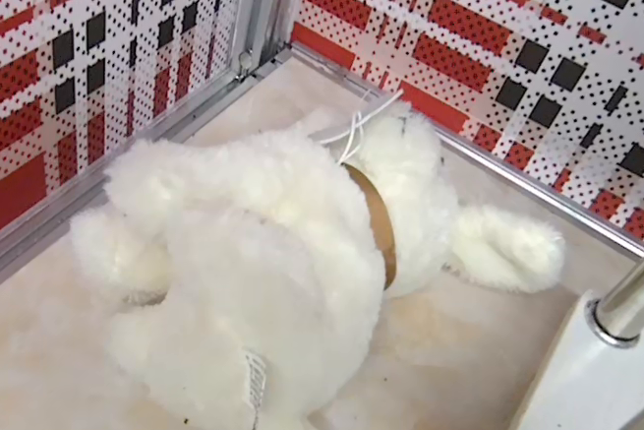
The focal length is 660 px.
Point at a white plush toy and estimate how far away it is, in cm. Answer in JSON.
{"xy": [253, 243], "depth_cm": 28.8}
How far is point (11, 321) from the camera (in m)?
0.379
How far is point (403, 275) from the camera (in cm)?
38.0
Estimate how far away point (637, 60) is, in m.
0.489
